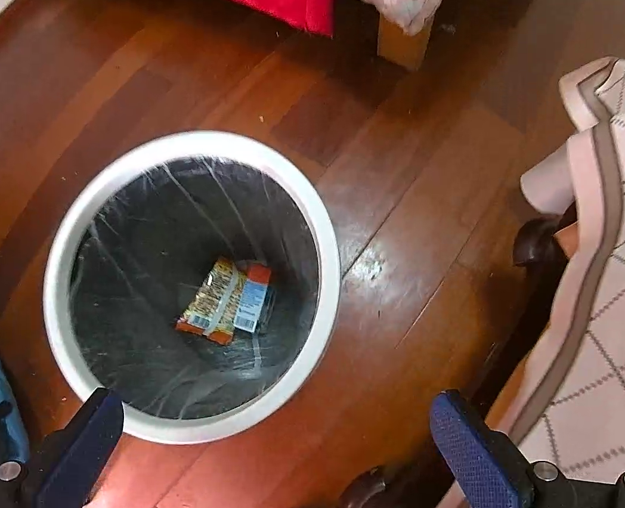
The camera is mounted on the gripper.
farther from camera (the surface at 420,385 vs the surface at 111,333) = surface at 420,385
lens-to-surface at 299,460 distance (centimetres) = 46.0
the surface at 178,240 camera range (centimetres) = 41.4
straight-line distance the surface at 170,275 to the surface at 368,330 (centimetres) = 27.8
greater camera distance (the surface at 368,330, the surface at 170,275) = surface at 368,330
the surface at 337,60 camera distance (centimetres) = 63.7
dist the surface at 420,385 to the surface at 111,333 (centimetres) = 40.4
